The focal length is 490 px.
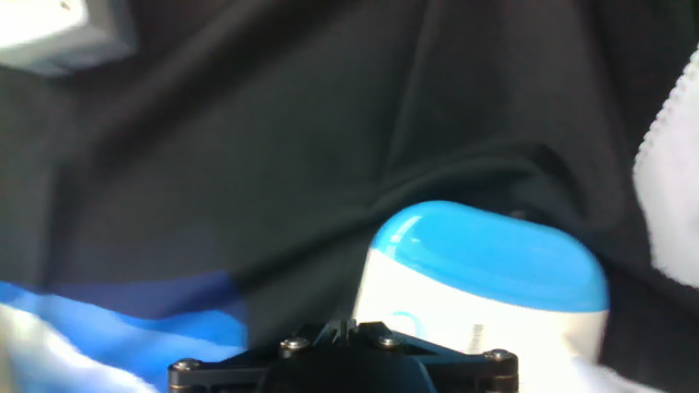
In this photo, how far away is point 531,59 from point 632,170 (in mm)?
95

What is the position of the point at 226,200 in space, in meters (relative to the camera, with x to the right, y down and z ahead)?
(-0.087, 0.006, 0.339)

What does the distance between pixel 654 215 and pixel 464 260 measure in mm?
126

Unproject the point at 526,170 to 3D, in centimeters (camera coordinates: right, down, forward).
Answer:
(11.4, -1.4, 32.5)

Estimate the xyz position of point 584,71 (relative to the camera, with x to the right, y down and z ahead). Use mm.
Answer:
(148, -77, 315)

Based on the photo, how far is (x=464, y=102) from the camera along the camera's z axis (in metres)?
0.332

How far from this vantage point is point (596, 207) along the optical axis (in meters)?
0.309

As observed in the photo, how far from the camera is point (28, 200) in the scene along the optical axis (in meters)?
0.341

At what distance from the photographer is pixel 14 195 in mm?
341

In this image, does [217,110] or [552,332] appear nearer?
[552,332]

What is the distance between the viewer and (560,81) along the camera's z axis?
0.321 m

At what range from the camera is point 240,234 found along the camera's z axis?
1.113ft

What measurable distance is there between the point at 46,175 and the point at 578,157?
355 millimetres

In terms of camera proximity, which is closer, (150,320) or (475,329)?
(475,329)

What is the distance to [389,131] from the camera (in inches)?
13.15

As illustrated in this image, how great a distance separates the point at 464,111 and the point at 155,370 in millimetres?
277

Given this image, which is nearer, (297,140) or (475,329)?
(475,329)

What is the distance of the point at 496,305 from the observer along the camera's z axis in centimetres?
31.0

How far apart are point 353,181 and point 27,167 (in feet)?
0.734

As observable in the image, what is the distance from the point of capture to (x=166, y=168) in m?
0.338

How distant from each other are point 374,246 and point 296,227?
5.5 centimetres
